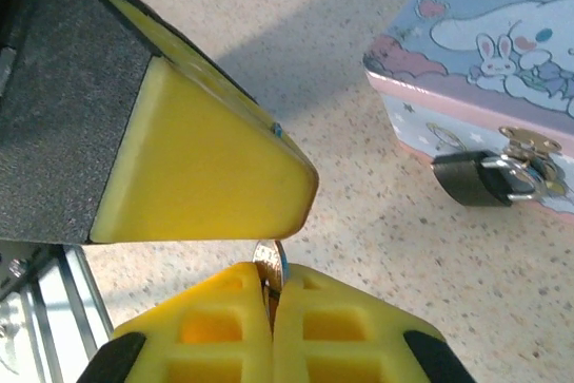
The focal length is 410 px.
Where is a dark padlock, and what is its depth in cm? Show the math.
Location: (472, 176)
Endpoints: (437, 178), (542, 178)
Size in the image = 542 - 437 = 105 px
Physical size ~ 4.9 cm
Depth = focal length * physical size / size in the image = 410 * 4.9 / 105 = 19.1 cm
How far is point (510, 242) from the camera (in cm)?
20.4
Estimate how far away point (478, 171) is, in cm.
19.4
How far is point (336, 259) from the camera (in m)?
0.24
